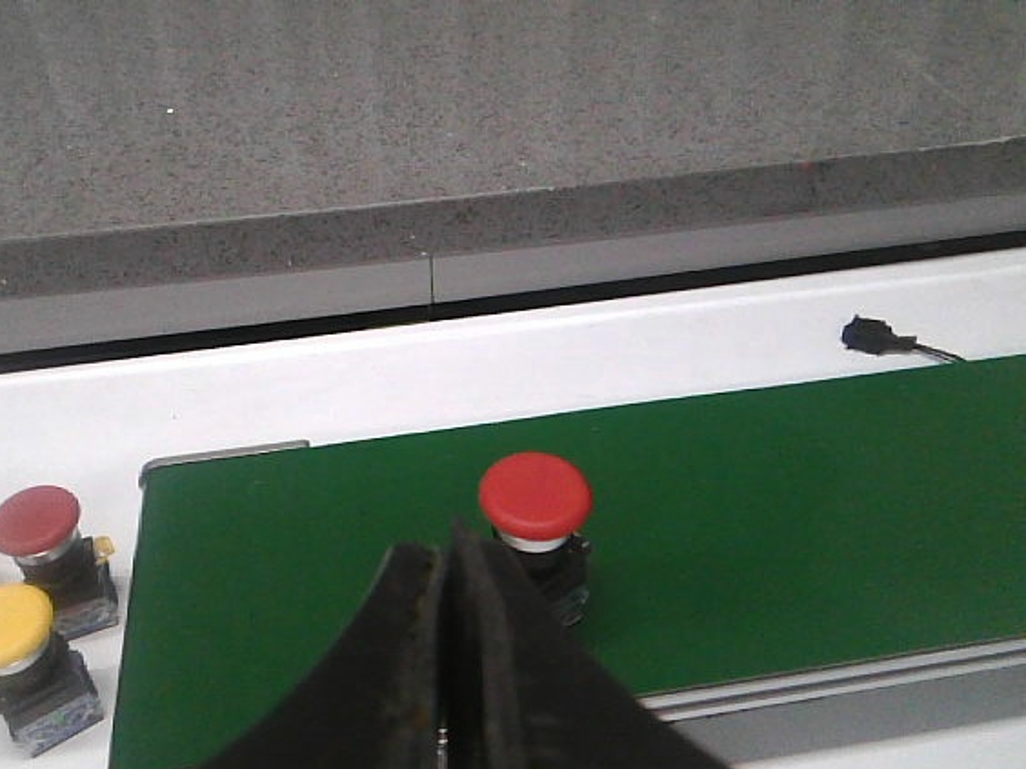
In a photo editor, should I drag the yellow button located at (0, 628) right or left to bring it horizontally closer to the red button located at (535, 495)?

right

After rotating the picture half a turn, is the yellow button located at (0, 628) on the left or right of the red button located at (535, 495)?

right

